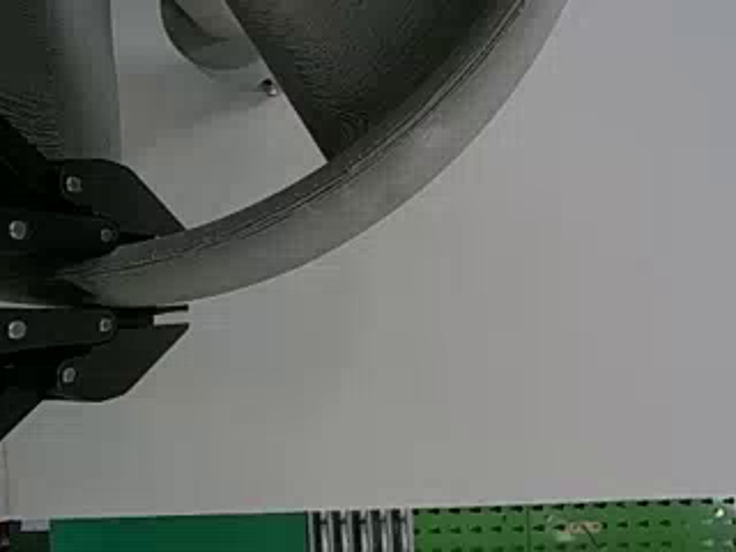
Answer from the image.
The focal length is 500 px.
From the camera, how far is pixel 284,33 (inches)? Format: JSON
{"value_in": 5.5}
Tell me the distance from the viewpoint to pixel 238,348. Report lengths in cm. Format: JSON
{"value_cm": 32.7}
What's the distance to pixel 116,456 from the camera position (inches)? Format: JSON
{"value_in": 13.2}
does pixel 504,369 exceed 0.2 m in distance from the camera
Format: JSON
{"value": true}
